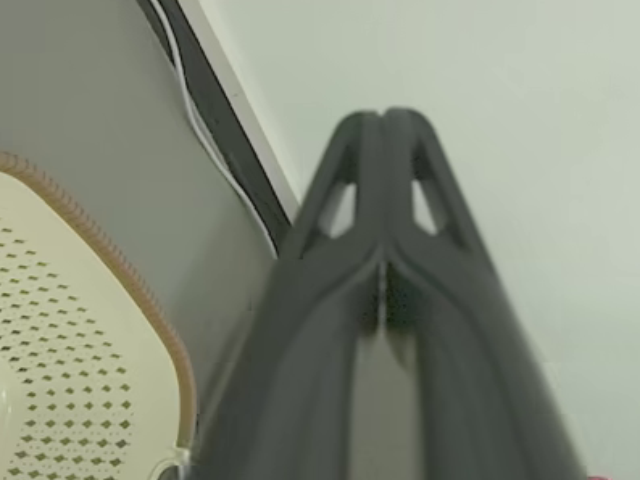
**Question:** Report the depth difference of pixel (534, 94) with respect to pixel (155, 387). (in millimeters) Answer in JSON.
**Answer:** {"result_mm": 143}

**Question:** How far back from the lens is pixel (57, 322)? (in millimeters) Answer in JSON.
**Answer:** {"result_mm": 528}

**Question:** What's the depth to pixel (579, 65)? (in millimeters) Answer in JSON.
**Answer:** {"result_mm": 651}

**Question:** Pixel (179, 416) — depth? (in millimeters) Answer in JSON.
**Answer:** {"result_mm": 536}

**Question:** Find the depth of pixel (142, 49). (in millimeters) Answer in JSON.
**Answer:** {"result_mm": 705}

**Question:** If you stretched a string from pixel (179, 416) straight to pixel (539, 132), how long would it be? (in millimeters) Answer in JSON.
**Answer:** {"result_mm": 399}

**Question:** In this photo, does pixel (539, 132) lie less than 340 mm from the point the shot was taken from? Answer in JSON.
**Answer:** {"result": false}

